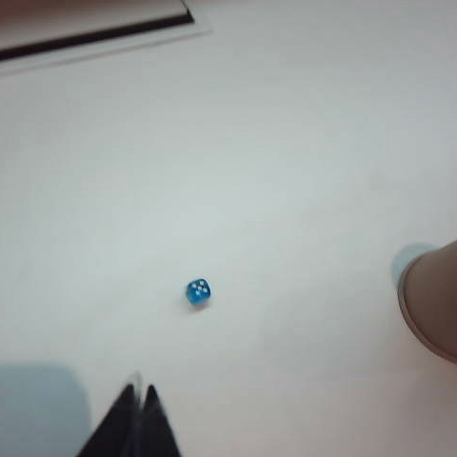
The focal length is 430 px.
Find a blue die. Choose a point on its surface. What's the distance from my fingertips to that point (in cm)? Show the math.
Where the fingertips would meet: pixel (138, 402), depth ≈ 9.5 cm
Blue die: pixel (198, 292), depth ≈ 25.6 cm
Forward = object depth - fingertip depth = 25.6 - 9.5 = 16.1 cm
Right of the fingertips ≈ 2.0 cm
Down from the fingertips ≈ 0.0 cm
Distance = √(forward² + right² + down²) = √(16.1² + 2.0² + 0.0²) = 16.2 cm
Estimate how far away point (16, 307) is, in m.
0.255
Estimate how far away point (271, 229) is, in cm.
29.4
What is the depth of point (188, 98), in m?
0.342
